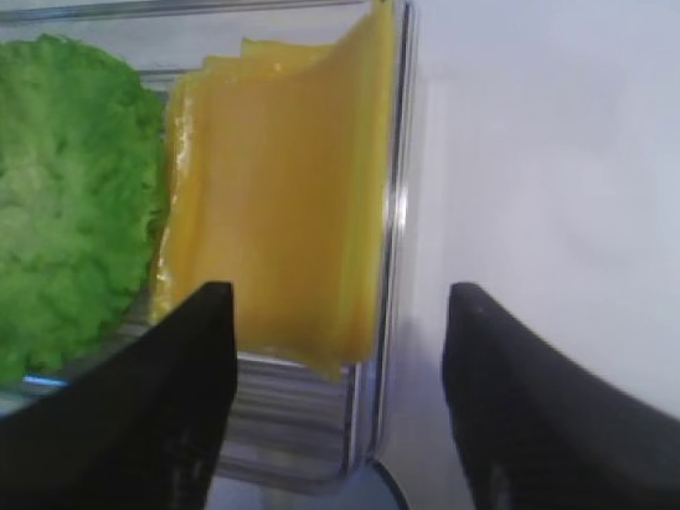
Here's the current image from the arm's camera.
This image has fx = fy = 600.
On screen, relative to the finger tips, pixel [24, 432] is lower.
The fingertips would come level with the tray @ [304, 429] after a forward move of 5 cm.
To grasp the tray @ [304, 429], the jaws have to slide left.
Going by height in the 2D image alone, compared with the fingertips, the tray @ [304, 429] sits lower.
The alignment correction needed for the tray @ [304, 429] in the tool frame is 1 cm left and 7 cm down.
